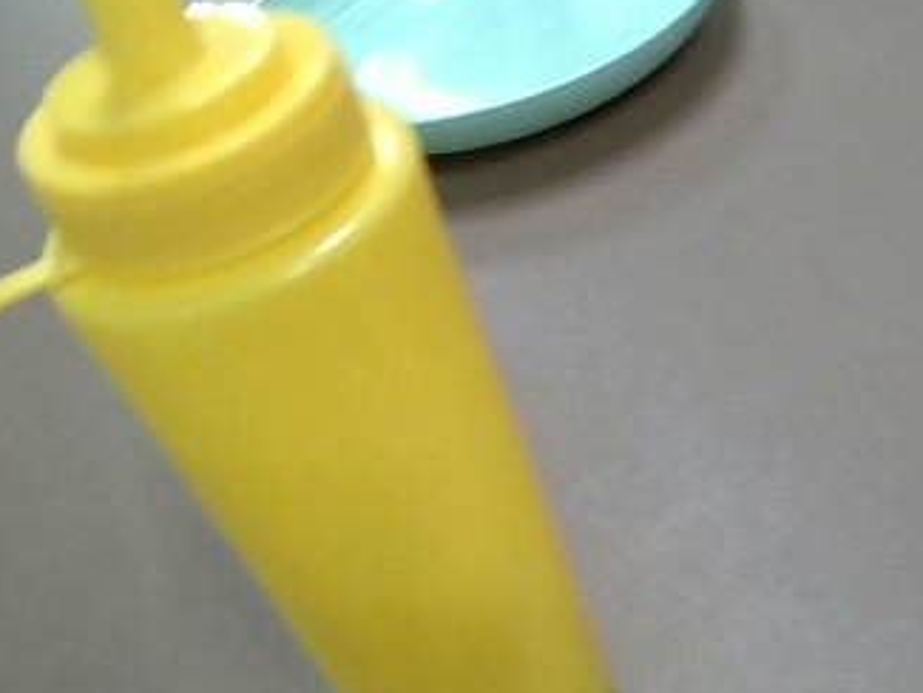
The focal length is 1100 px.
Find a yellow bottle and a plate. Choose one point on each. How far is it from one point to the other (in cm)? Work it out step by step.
Yellow bottle: at (259, 276), depth ~ 11.9 cm
Plate: at (492, 7), depth ~ 45.3 cm
Difference in the image plane ~ 13.4 cm
Depth difference = 45.3 - 11.9 = 33.4 cm
Straight-line distance = sqrt(difference in the image plane**2 + depth difference**2) = sqrt(13.4**2 + 33.4**2) = 36.0 cm
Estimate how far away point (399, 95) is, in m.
0.412
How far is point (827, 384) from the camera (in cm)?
27.7
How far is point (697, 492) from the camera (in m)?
0.262
